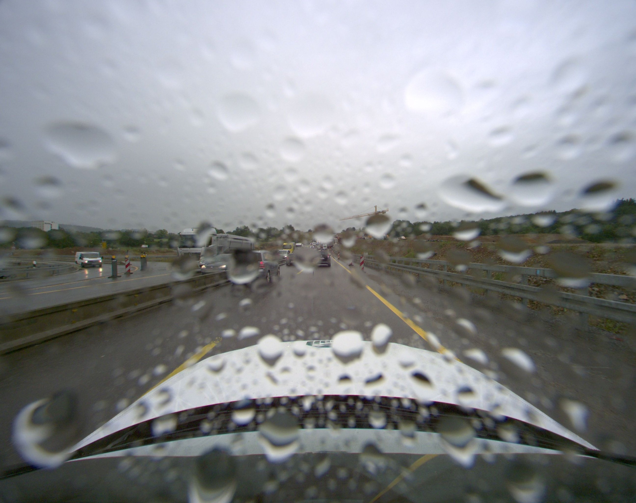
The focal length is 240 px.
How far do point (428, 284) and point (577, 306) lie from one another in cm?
684

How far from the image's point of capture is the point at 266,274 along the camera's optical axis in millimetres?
11007

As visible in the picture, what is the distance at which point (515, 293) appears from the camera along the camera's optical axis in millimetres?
5776

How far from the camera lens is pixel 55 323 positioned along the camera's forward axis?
4.35 m

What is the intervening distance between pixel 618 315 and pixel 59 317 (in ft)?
31.5

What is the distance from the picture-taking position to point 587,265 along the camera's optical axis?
35.0ft

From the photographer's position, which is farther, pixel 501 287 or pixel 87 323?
pixel 501 287

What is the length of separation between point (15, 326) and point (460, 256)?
2369 cm

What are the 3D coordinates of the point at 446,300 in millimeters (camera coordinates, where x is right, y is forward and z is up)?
(3785, 7255, -1532)

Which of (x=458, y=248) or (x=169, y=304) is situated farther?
(x=458, y=248)

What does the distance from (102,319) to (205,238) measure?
16689 mm

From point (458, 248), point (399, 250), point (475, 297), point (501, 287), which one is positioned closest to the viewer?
point (501, 287)

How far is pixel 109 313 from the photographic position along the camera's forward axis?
5360mm

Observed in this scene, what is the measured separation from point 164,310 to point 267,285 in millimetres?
4555

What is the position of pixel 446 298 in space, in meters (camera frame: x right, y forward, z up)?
(4.00, 7.64, -1.53)

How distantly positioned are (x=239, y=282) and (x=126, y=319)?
4696 mm

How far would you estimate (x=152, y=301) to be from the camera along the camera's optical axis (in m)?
6.80

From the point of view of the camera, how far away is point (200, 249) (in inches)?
733

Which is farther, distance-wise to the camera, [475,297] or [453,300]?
[475,297]

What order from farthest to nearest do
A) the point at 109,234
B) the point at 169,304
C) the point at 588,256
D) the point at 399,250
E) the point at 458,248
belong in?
the point at 399,250, the point at 458,248, the point at 109,234, the point at 588,256, the point at 169,304

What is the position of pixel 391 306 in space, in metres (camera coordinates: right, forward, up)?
(1.88, 6.49, -1.52)

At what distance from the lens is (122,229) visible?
18539 millimetres

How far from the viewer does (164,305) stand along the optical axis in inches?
280
